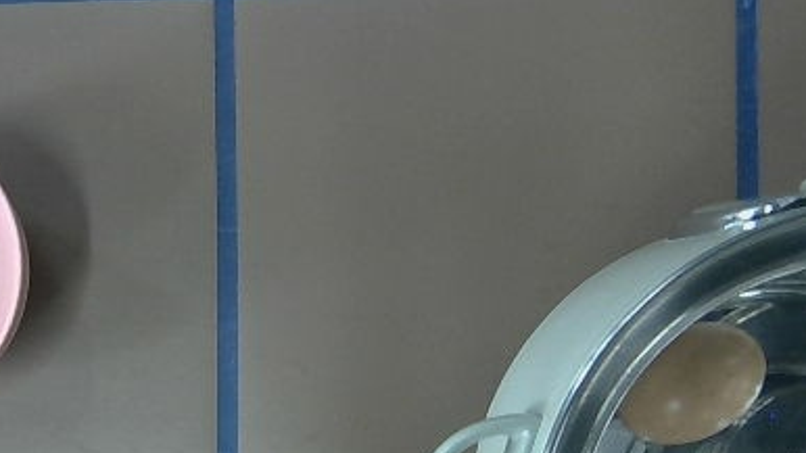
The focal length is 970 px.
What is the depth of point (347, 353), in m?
0.454
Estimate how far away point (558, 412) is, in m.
0.317
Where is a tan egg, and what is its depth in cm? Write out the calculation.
Location: (706, 380)
Edge pixels: (646, 439), (749, 336)
Size in pixels = sqrt((749 - 646)^2 + (439 - 336)^2) = 146 px
True size ≈ 5.6 cm
Depth = focal length * true size / size in pixels = 970 * 5.6 / 146 = 37.2 cm
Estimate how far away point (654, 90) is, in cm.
44.7
